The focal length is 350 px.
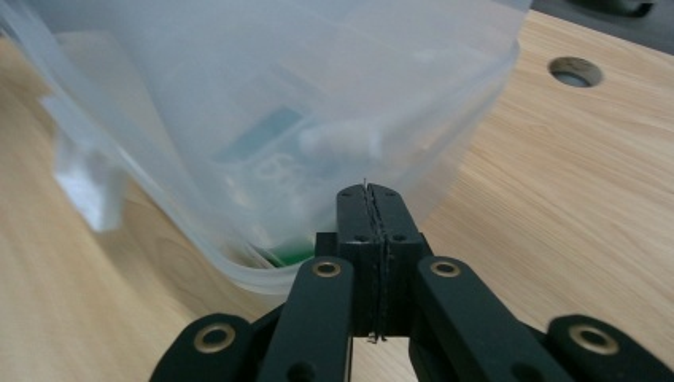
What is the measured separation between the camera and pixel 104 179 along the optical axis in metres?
0.187

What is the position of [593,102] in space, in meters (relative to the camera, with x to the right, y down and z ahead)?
(0.237, -0.081, 0.315)

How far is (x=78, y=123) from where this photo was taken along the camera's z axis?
183mm

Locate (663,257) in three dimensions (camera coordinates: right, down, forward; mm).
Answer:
(216, 44, 227)

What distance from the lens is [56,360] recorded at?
204 millimetres

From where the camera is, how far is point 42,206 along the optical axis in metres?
0.272

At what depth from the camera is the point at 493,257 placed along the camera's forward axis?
232 millimetres

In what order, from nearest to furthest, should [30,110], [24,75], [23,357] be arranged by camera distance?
[23,357], [30,110], [24,75]

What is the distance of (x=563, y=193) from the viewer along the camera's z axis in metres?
0.259

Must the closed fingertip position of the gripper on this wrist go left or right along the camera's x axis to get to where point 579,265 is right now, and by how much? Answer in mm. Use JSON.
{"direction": "right", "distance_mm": 151}

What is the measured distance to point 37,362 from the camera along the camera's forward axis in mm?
204

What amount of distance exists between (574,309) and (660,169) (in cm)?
15.1

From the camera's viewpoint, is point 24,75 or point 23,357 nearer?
point 23,357

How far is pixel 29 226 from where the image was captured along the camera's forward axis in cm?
26.0

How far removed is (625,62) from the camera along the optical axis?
0.346m

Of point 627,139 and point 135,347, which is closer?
point 135,347

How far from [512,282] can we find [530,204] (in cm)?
6.6

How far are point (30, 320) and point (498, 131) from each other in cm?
36.9

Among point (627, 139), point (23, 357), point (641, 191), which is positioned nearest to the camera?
point (23, 357)

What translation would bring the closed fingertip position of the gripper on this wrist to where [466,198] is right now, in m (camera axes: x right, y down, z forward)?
(0.089, -0.001, 0.148)

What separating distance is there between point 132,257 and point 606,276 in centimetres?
31.8

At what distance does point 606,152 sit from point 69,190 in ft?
1.297

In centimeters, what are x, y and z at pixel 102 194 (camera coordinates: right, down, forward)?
(-13.0, 0.2, 19.1)

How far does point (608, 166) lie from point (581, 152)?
2.2cm

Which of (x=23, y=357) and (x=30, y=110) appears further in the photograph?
(x=30, y=110)

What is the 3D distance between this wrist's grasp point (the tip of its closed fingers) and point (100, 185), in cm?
16.1

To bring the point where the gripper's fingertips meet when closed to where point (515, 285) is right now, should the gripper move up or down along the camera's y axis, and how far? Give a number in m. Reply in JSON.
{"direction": "down", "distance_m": 0.054}
